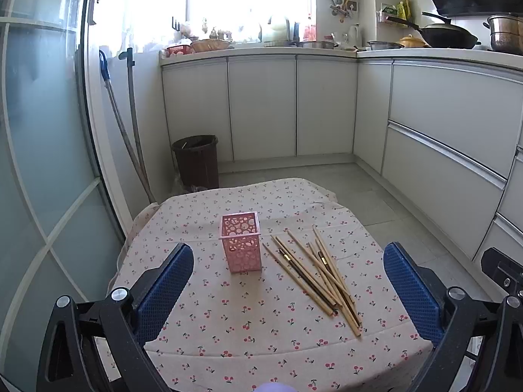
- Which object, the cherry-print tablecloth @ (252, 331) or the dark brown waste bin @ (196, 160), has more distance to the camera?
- the dark brown waste bin
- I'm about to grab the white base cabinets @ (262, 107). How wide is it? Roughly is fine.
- 40 centimetres
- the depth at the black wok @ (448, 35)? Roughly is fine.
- 78 centimetres
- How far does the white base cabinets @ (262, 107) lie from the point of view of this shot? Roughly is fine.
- 136 centimetres
